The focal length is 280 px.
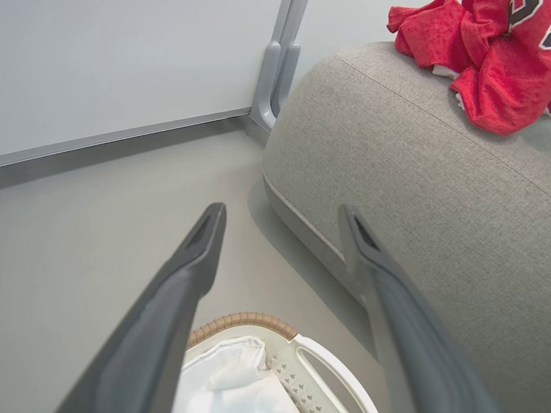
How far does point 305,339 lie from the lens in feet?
0.865

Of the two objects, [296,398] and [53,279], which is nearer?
[296,398]

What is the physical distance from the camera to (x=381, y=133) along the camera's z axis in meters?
0.311

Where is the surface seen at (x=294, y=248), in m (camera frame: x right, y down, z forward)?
(0.038, 0.078, 0.528)

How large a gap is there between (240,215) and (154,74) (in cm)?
29.4

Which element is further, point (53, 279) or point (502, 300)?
point (53, 279)

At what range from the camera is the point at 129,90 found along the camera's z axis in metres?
0.456

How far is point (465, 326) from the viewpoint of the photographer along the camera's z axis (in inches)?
11.88

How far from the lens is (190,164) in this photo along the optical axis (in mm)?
594

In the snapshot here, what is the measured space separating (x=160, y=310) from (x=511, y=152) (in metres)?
0.336

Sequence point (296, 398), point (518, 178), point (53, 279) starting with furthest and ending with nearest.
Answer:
point (53, 279)
point (296, 398)
point (518, 178)

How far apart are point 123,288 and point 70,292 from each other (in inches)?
2.55

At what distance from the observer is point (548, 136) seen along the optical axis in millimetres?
285

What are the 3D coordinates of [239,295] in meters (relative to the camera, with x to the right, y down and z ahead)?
(-0.055, 0.139, 0.437)

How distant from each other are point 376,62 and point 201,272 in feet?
1.167

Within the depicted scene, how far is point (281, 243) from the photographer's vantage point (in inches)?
20.80

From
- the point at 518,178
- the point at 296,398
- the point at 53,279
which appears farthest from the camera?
the point at 53,279

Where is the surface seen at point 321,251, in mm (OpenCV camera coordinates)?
(72, 69, 433)

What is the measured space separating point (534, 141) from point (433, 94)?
0.110m

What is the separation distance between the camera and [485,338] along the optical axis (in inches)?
11.45

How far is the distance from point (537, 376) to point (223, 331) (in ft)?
1.034

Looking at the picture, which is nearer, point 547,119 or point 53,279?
point 547,119

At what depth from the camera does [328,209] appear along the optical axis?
38.4 centimetres
